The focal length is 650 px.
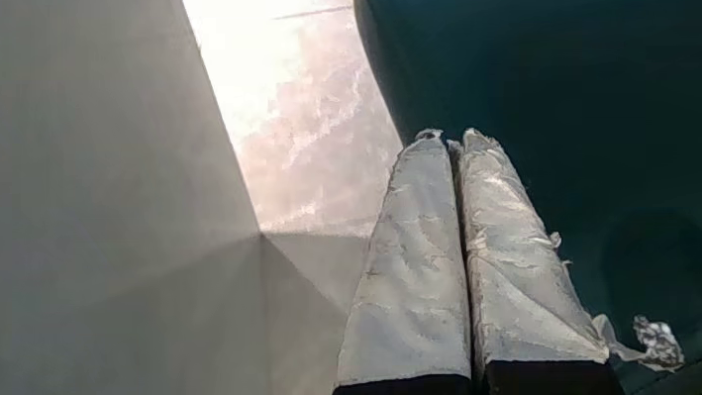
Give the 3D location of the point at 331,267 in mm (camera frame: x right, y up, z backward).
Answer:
(-29, -107, -995)

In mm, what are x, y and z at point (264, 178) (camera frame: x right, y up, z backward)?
(-149, 33, -1139)

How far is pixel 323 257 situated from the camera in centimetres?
101.0

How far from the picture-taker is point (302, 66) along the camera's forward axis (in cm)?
136.0

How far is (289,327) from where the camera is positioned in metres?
0.946

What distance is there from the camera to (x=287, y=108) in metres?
1.265

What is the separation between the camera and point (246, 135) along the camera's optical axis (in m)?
1.223

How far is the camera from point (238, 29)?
4.820 feet

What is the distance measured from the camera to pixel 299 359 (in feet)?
2.987

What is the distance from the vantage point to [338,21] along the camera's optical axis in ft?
4.800

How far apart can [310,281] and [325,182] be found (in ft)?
0.679

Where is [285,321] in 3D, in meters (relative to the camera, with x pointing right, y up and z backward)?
(-0.094, -0.180, -0.951)

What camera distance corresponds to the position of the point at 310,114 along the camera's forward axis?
4.105ft
